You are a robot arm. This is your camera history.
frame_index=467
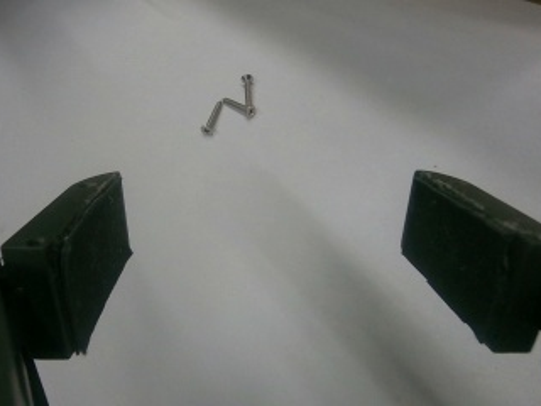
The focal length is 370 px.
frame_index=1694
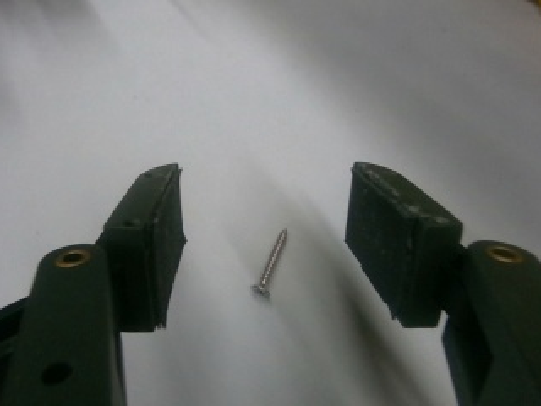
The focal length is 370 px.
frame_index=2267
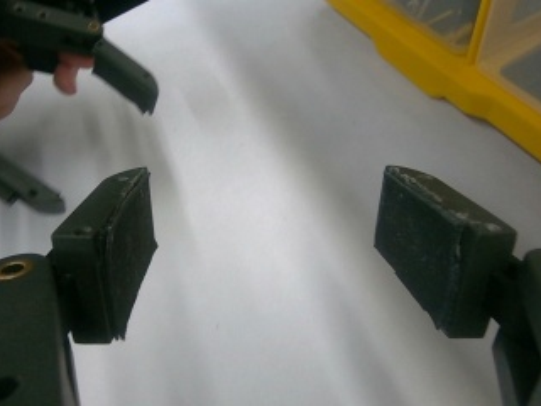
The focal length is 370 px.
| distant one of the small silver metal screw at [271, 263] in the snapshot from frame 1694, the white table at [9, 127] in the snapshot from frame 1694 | the white table |
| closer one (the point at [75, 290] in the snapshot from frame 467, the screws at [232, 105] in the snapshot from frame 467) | the point at [75, 290] in the snapshot from frame 467 |
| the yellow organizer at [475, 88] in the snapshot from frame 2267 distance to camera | 18.0 cm |
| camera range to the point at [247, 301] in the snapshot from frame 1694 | 12.1 cm |
